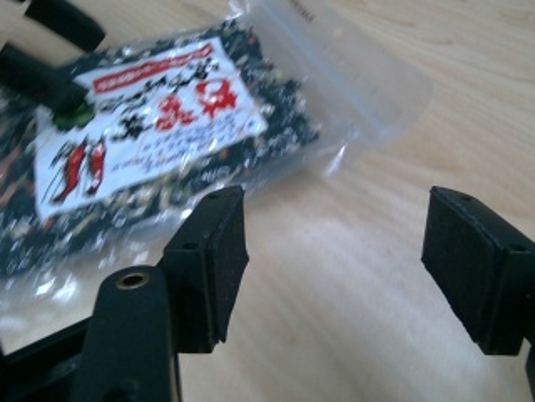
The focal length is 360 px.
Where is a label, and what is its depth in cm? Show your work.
Position in the image: (178, 111)
Opposite edges: (35, 159), (239, 79)
Size in the image = sqrt((239 - 35)**2 + (159 - 79)**2) = 219 px
True size ~ 11.9 cm
Depth = focal length * true size / size in the image = 360 * 11.9 / 219 = 19.6 cm
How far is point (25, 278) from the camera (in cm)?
16.8
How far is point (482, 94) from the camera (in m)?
0.232
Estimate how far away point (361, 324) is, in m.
0.157
